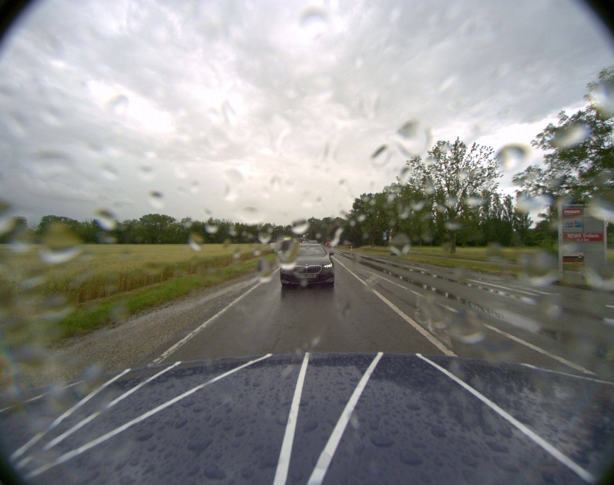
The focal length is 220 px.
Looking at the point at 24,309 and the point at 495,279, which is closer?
the point at 24,309

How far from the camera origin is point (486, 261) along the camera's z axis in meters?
19.5

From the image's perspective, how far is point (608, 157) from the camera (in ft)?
38.3

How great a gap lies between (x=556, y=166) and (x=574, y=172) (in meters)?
2.54

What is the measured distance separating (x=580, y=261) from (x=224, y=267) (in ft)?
65.1

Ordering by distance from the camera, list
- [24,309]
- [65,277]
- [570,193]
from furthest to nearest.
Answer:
[570,193] → [65,277] → [24,309]

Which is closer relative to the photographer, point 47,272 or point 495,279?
point 47,272

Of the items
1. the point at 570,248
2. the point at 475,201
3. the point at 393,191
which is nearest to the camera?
the point at 570,248

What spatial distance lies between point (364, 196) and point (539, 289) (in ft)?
153

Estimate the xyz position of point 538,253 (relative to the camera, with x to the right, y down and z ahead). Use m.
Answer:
(17.35, 0.69, 16.24)

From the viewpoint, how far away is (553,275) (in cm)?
1109

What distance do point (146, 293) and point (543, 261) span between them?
2558 centimetres

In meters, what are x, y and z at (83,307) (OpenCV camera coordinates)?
(-7.04, 1.95, 6.76)

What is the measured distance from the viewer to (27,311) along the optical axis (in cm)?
555

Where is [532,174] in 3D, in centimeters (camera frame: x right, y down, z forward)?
(1431, -449, 1377)

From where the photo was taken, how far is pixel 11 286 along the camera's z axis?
567cm

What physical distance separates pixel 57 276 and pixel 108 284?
4.39 ft

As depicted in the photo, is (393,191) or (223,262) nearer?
(223,262)

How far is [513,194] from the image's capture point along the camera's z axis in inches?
569

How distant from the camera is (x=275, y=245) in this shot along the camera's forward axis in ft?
131

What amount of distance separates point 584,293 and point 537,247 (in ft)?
38.4

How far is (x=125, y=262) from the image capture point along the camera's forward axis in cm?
1122

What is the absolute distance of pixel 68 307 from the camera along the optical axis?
6.48 meters
